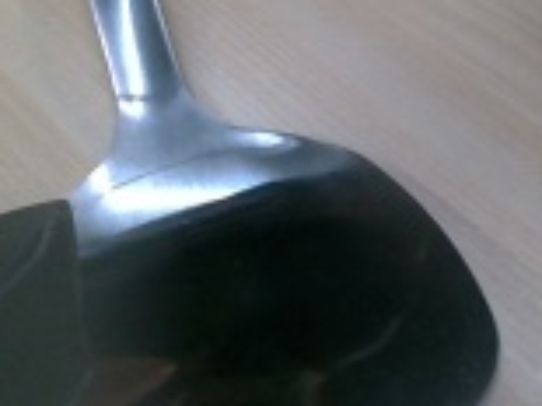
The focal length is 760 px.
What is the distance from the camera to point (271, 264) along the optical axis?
0.16m

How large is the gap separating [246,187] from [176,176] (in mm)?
17

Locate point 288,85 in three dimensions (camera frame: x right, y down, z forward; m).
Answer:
(0.005, -0.030, 0.193)

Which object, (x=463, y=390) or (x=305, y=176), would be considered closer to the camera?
(x=463, y=390)

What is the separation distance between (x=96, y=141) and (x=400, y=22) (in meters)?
0.08

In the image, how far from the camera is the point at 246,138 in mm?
185

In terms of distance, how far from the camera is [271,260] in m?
0.16

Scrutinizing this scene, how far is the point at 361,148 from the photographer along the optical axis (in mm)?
181

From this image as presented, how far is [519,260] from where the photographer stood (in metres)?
0.16

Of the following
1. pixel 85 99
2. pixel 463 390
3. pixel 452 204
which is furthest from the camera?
pixel 85 99

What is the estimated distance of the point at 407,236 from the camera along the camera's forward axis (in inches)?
6.49

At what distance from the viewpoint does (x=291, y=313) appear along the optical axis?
157mm

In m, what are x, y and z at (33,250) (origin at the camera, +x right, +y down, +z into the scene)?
(-0.024, 0.005, 0.082)

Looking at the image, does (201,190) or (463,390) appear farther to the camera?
(201,190)

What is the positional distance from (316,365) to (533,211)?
0.201 ft

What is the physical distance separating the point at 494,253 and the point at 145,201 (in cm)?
7.9

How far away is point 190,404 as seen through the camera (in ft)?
0.48

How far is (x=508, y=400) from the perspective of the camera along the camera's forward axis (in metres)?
0.15

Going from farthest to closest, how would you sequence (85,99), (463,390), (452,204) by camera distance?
(85,99) > (452,204) > (463,390)

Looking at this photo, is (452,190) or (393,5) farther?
(393,5)

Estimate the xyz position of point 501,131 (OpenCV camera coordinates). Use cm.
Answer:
(5.6, -1.7, 17.8)

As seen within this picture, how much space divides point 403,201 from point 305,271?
28mm

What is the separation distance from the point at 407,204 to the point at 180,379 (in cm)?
6.2
